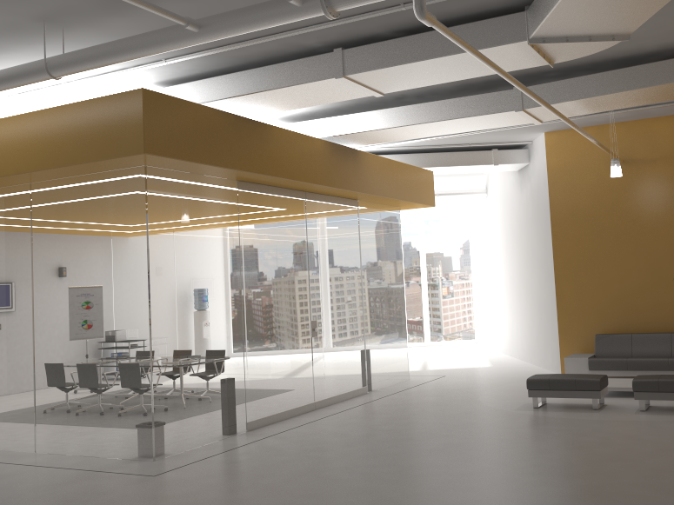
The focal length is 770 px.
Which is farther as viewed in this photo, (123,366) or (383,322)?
(383,322)

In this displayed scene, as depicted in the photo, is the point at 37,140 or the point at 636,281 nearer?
the point at 37,140

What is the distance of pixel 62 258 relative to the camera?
30.7 feet

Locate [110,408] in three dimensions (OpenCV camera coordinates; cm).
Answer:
(-257, 178, 893)

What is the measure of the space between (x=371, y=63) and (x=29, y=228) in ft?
15.6

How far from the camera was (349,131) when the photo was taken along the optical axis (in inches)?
445

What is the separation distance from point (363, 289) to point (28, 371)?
5.62 meters

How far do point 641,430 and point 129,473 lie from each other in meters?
5.64

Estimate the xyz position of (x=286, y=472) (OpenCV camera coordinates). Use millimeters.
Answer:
(-496, 2175, 7731)

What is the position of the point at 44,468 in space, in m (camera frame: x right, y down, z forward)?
(-3.16, 2.34, 8.57)

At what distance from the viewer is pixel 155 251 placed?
8.83 metres

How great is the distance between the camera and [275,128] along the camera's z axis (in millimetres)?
10233

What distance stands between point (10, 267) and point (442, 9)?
6.18m

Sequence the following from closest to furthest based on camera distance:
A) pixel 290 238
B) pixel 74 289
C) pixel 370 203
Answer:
1. pixel 74 289
2. pixel 290 238
3. pixel 370 203

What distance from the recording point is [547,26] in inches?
276

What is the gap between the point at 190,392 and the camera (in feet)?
30.2

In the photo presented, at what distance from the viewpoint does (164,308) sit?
29.2 ft

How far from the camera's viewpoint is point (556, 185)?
1413 cm

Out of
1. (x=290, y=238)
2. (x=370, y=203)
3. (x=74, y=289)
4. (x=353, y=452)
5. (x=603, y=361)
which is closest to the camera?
(x=353, y=452)

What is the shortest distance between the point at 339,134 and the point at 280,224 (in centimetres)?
162

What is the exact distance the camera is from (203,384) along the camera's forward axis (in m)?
9.40

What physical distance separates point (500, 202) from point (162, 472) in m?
12.1

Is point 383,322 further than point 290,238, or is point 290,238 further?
point 383,322
